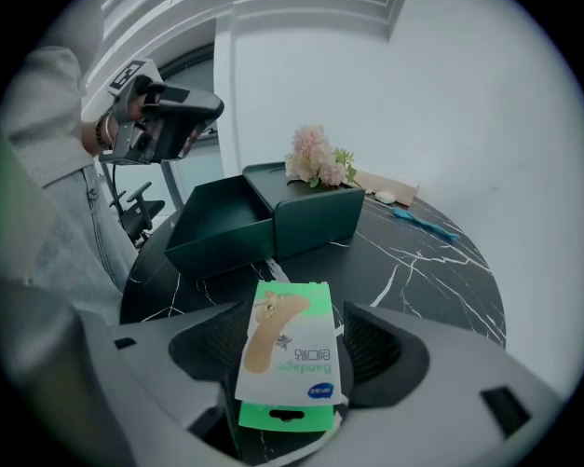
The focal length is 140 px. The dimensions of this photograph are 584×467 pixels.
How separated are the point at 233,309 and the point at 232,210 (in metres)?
0.259

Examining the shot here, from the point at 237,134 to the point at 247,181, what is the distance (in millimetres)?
787

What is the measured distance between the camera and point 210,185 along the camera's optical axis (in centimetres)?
29.3

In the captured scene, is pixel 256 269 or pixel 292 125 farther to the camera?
pixel 292 125

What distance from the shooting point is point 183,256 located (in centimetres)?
12.7

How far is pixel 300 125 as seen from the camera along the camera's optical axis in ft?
2.353

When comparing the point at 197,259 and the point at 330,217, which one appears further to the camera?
the point at 330,217

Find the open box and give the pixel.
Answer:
[215, 231]

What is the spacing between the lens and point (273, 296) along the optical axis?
0.406ft

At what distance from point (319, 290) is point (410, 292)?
0.124m

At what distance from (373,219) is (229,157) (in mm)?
949

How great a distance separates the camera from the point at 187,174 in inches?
48.83

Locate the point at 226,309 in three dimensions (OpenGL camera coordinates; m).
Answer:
(-0.037, -0.043, -0.071)

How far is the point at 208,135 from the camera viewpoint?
97.6 centimetres

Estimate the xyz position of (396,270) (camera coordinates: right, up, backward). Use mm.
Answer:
(145, -52, -166)

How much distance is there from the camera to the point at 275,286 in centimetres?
13.2

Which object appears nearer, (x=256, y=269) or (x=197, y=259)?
(x=197, y=259)

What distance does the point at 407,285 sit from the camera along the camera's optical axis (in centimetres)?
14.6
